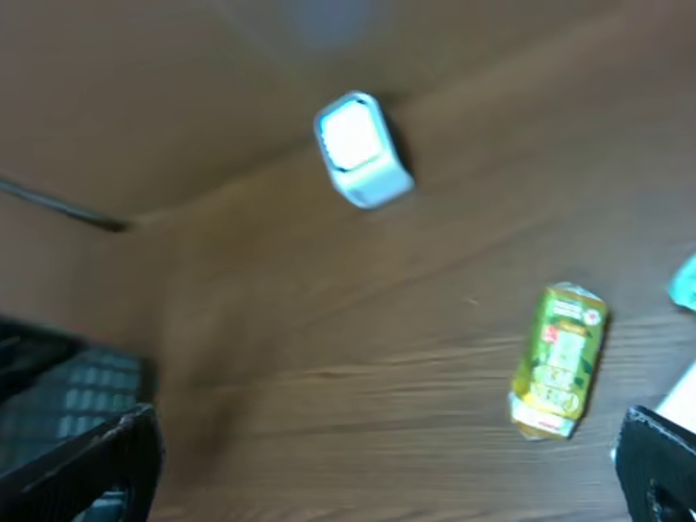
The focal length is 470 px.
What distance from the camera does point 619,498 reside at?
37.8 cm

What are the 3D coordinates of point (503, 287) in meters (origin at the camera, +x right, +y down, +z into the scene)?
(0.170, 0.029, 0.500)

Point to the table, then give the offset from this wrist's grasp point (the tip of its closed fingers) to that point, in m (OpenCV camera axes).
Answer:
(406, 290), offset (0.065, 0.002, 0.481)

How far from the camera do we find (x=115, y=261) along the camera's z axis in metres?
1.049

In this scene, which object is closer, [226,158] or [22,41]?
[22,41]

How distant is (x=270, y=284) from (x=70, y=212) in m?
0.617

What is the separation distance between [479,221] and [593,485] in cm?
29.3

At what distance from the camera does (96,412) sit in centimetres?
71.5

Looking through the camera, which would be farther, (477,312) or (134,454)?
(477,312)

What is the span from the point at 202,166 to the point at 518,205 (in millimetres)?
599

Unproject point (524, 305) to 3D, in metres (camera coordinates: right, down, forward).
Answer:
(0.185, 0.046, 0.481)

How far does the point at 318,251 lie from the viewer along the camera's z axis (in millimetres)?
688

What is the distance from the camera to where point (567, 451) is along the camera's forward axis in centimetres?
41.4

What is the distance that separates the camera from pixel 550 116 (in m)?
0.530

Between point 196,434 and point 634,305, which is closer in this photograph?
point 634,305

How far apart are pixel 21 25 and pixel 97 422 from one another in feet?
1.774

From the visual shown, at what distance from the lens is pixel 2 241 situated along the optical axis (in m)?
1.024

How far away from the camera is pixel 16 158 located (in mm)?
894
